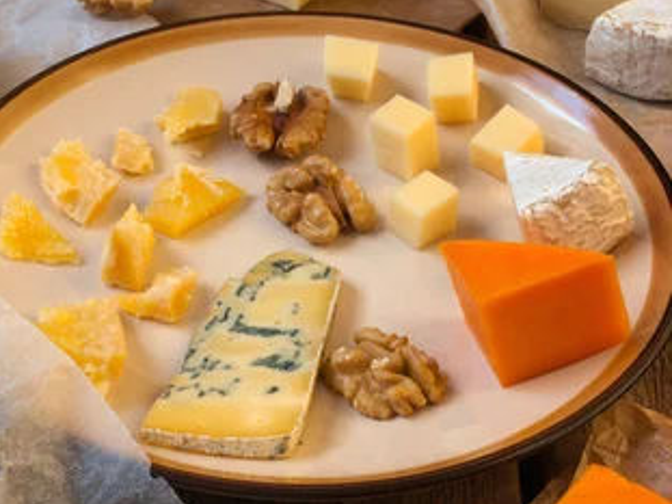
What's the actual width across the orange cheese block at <536, 303>? Reply in plain English.

About 2.1 inches, judging by the image.

Could you tell me the width of the soft cheese wedge with white rind at <251, 364>? Reply in plain English.

That'd be about 1.5 inches.

